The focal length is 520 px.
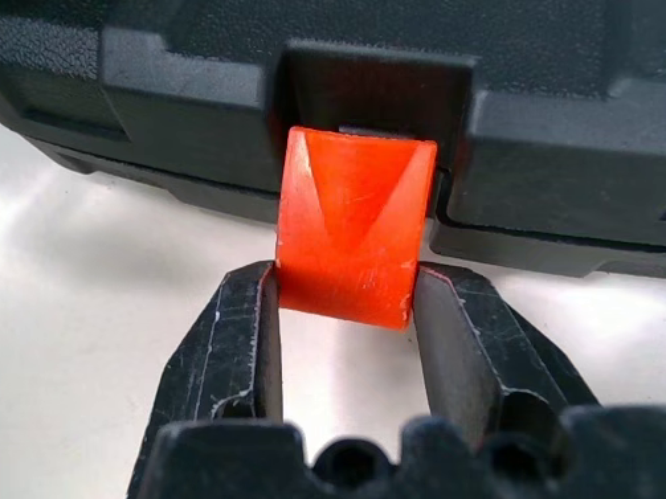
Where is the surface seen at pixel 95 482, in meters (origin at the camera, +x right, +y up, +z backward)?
(-0.062, -0.061, -0.129)

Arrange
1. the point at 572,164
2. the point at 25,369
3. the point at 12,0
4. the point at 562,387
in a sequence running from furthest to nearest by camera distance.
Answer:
1. the point at 25,369
2. the point at 12,0
3. the point at 572,164
4. the point at 562,387

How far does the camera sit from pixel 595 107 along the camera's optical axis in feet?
0.306

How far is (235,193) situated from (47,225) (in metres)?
0.079

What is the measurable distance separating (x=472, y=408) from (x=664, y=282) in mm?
94

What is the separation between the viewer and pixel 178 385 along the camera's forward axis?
6.6 cm

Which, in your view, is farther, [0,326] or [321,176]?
[0,326]

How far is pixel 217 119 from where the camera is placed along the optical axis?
0.107 meters

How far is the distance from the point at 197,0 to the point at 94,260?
86mm

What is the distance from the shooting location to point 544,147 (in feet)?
0.309

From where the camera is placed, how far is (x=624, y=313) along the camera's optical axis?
0.136 metres

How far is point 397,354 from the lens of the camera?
12.8 centimetres

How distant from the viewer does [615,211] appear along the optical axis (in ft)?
0.350

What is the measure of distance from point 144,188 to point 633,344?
0.149m

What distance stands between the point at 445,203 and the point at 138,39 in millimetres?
74

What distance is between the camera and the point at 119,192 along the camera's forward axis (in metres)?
0.169

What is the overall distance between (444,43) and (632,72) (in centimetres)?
3.4

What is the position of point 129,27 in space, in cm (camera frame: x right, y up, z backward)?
(-4.4, 4.8, -11.1)

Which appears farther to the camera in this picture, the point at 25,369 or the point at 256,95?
the point at 25,369

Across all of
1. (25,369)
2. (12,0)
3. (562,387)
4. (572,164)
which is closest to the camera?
(562,387)

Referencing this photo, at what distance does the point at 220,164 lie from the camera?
12.0 cm

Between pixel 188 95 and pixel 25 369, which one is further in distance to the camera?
pixel 25 369

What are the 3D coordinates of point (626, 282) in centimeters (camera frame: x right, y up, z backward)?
(7.7, -0.9, -13.9)
